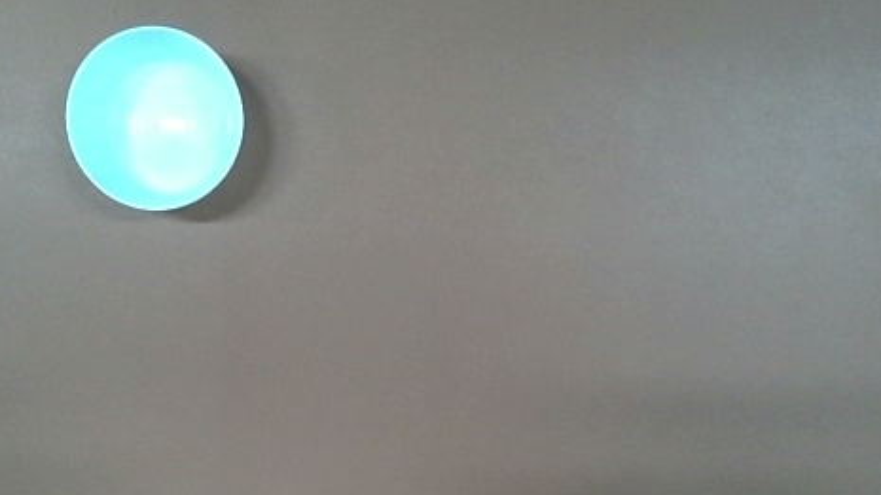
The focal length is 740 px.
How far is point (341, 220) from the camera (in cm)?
53.4
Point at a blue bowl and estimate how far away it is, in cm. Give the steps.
Pixel: (152, 99)
Opposite edges: (155, 27), (155, 209)
Apparent size = 209 − 27 = 182 px
Physical size ≈ 12.0 cm
Distance = focal length × physical size ÷ apparent size = 740 × 12.0 ÷ 182 = 48.8 cm
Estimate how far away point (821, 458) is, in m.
0.547
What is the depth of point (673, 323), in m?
0.537
